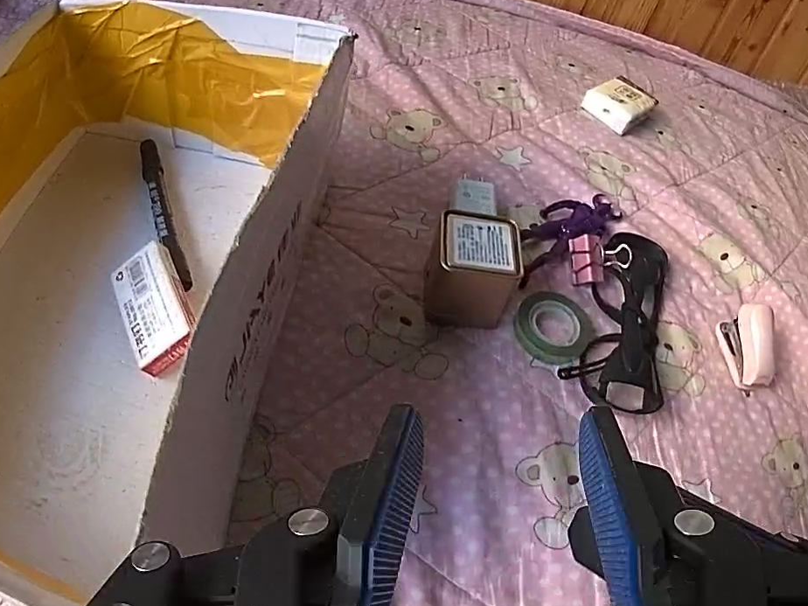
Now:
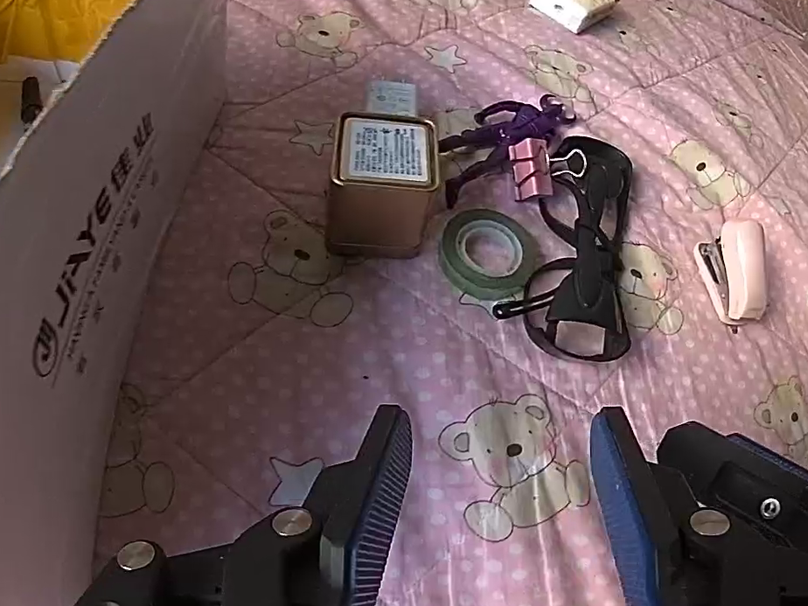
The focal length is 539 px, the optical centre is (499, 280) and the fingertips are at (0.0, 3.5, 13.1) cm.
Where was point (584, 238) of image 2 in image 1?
[629, 318]
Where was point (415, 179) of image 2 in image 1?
[505, 269]
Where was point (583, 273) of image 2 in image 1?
[628, 345]
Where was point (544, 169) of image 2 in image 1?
[598, 261]
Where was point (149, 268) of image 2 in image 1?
[281, 323]
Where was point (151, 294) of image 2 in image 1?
[280, 344]
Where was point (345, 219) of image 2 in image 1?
[445, 296]
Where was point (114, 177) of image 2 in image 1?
[279, 251]
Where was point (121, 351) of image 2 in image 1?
[258, 388]
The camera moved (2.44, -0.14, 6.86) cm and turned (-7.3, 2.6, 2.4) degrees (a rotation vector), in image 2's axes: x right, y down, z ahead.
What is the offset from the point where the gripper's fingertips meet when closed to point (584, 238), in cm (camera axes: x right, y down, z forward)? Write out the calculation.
In image 1: (629, 318)
Lens distortion: too large to triangulate
Depth ~ 26.9 cm
Right of the camera = (x - centre x) * depth / focal length = (584 - 499) * 26.9 / 539 = 4.2 cm
Down from the camera = (y - centre y) * depth / focal length = (238 - 280) * 26.9 / 539 = -2.1 cm
Offset = (right, down, depth) - fingertips = (4.2, -2.1, 26.9) - (0.0, 3.5, 13.1) = (4.2, -5.6, 13.8) cm
Would the fingertips close on that exact spot? no
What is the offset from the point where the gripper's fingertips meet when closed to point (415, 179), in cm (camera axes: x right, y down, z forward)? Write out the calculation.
In image 1: (505, 269)
Lens distortion: small
With the camera's turn undone = (505, 269) rotated by (7.3, -2.6, -2.4) degrees = (479, 200)
Disparity in x = 479 - 415 = 64 px
Pixels from centre = 479 - 499 = -20 px
Depth = (focal length * move right - pixels from centre * move ahead) / disparity = (539 * 2.44 - (-20) * 6.86) / 64 = (1315.16 - (-137.2)) / 64 = 1452.36 / 64 = 22.7 cm
Right of the camera = (x - centre x) * depth / focal length = (415 - 499) * 22.7 / 539 = -3.5 cm
Down from the camera = (y - centre y) * depth / focal length = (179 - 280) * 22.7 / 539 = -4.3 cm
Offset = (right, down, depth) - fingertips = (-3.5, -4.3, 22.7) - (0.0, 3.5, 13.1) = (-3.5, -7.8, 9.6) cm
Would the fingertips close on that exact spot? no
